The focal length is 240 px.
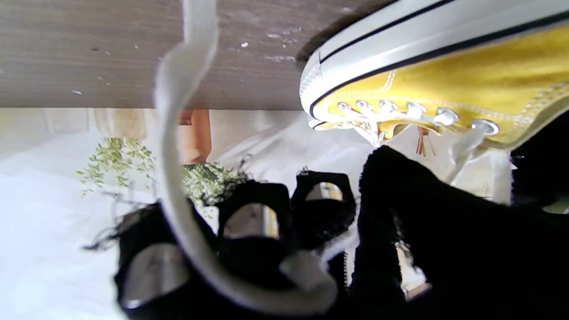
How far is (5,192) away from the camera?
36.9 centimetres

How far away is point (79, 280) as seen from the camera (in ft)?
1.35

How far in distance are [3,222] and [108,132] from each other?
0.659 feet

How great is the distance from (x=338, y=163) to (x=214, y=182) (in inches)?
12.68

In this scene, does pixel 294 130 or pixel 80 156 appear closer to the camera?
pixel 80 156

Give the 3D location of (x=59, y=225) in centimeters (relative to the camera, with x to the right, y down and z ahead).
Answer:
(-37.1, 10.2, 39.9)

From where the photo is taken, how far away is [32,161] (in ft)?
1.27

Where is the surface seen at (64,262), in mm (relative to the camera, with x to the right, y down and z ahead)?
(-366, 164, 401)

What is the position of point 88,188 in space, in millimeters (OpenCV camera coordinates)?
(-337, 43, 418)

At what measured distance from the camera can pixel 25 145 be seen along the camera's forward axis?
0.38m

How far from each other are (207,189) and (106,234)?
0.19 m

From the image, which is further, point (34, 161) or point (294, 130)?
point (294, 130)

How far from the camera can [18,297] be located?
37.2 cm

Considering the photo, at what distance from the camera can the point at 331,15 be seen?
121mm

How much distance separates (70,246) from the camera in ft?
1.33

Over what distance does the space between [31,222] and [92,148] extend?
0.478 ft

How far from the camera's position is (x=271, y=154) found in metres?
0.56

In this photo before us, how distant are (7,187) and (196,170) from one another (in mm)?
284

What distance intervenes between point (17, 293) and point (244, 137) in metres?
0.45

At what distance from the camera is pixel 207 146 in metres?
0.49
